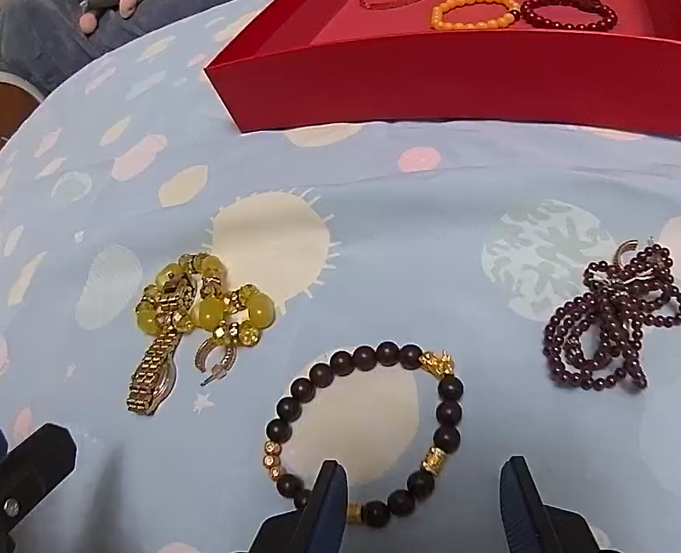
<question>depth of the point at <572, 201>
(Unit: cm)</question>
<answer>16.9 centimeters</answer>
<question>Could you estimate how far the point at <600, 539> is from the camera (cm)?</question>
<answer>10.4 centimeters</answer>
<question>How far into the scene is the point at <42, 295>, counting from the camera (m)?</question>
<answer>0.268 meters</answer>
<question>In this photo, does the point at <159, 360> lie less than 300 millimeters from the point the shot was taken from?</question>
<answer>yes</answer>
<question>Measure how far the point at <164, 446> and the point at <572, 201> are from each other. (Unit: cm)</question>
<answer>18.2 centimeters</answer>
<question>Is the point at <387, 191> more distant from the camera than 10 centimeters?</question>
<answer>yes</answer>
